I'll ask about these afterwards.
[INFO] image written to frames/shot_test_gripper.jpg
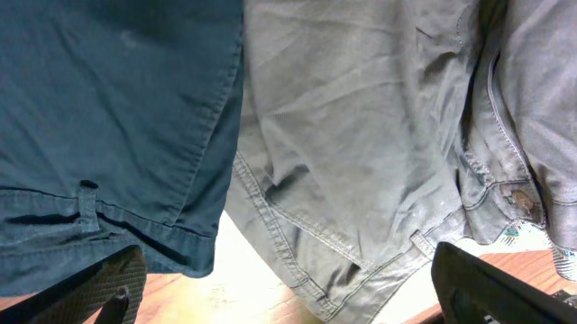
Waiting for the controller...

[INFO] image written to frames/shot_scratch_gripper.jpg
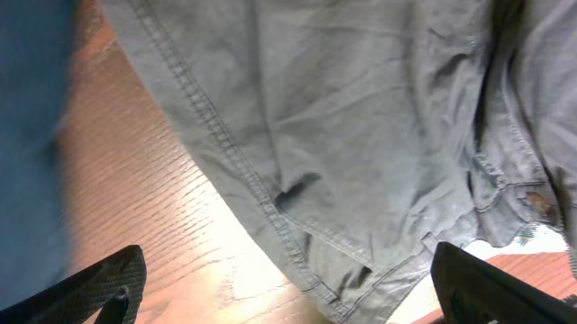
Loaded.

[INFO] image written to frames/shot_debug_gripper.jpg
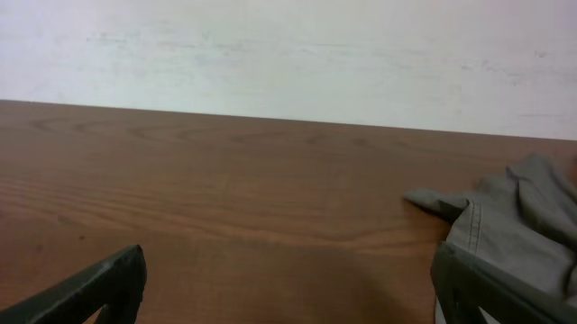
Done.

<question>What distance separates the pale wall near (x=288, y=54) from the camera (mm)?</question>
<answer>547</answer>
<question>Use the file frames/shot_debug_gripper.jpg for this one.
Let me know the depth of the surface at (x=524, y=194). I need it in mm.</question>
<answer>354</answer>
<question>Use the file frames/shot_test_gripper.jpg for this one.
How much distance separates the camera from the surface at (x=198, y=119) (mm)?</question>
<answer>193</answer>
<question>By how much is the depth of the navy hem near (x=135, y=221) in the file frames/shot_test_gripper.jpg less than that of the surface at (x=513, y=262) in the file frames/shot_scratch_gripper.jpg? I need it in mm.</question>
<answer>81</answer>
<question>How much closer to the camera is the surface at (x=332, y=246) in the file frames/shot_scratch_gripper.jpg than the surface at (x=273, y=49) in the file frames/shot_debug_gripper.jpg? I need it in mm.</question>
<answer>305</answer>
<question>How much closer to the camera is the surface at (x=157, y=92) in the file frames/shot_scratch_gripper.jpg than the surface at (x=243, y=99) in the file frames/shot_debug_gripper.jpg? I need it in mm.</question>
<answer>410</answer>
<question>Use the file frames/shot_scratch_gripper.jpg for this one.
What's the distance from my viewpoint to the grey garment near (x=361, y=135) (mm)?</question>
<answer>204</answer>
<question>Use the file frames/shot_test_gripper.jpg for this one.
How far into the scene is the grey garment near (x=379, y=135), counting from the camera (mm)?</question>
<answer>211</answer>
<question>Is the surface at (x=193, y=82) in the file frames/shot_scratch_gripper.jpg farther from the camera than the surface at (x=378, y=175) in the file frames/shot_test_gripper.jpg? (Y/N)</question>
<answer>N</answer>
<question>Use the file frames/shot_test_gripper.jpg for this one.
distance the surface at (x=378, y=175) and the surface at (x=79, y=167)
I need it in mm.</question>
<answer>210</answer>
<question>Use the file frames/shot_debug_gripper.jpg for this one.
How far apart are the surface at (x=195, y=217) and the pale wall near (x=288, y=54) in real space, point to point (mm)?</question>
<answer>351</answer>
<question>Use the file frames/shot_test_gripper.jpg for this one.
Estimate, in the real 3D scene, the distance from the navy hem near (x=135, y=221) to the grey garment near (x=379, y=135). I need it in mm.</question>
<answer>186</answer>
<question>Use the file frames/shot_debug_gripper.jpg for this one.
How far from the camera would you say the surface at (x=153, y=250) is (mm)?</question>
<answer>305</answer>
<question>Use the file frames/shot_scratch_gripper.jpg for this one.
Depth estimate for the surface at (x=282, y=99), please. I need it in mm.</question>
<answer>195</answer>
